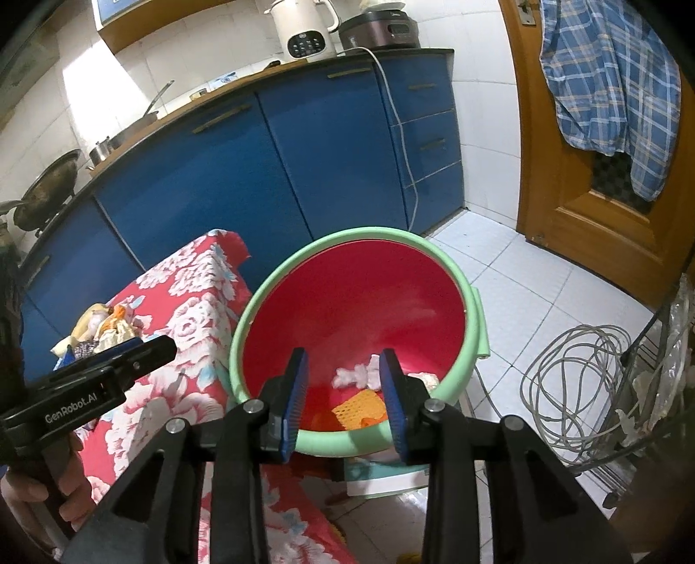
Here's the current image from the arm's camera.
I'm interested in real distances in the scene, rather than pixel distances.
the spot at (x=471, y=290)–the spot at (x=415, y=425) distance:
0.176 metres
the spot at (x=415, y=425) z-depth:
0.071 metres
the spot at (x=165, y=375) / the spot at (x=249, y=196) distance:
0.535 metres
